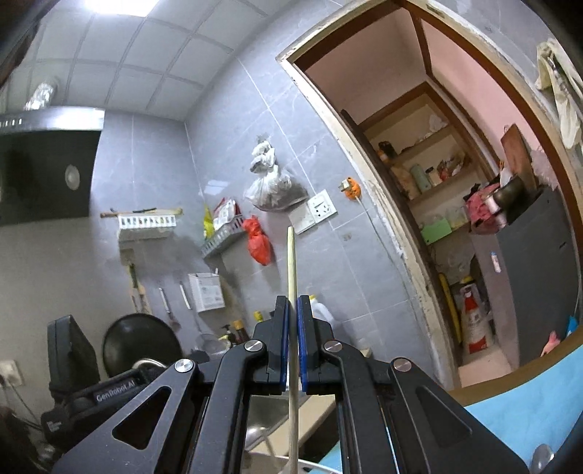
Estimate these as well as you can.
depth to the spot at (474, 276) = 46 inches
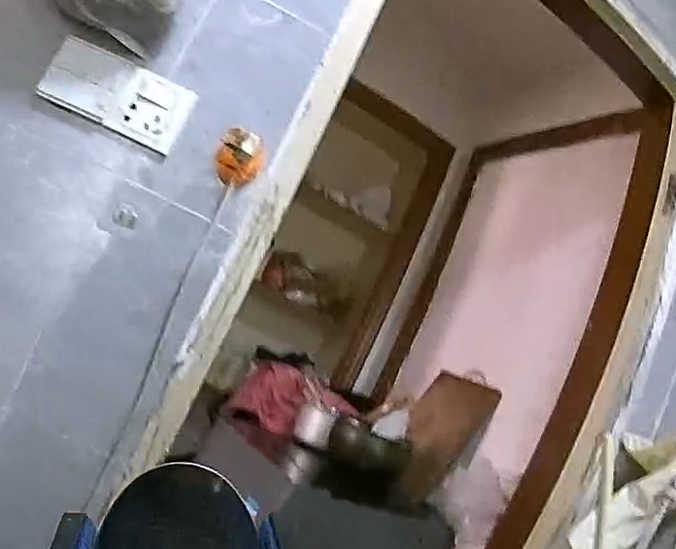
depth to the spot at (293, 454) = 61 inches
